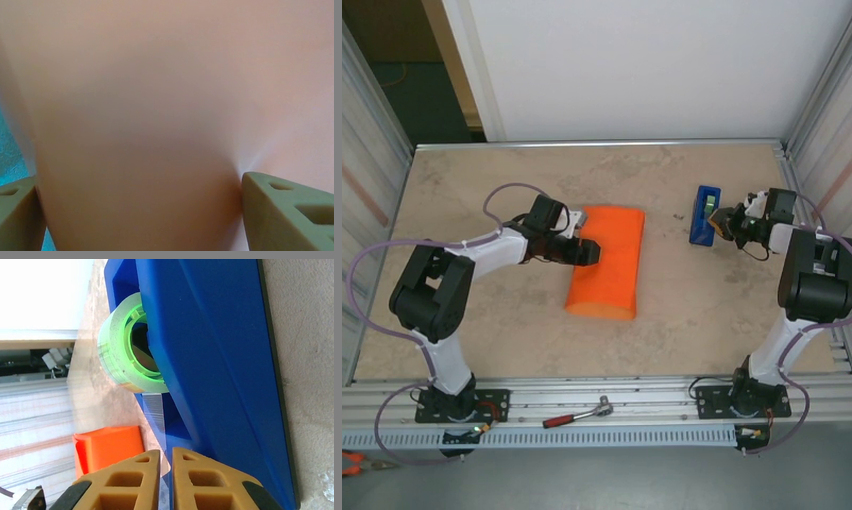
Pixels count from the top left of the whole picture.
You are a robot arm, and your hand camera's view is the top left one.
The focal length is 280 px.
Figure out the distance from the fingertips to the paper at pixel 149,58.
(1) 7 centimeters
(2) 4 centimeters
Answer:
2
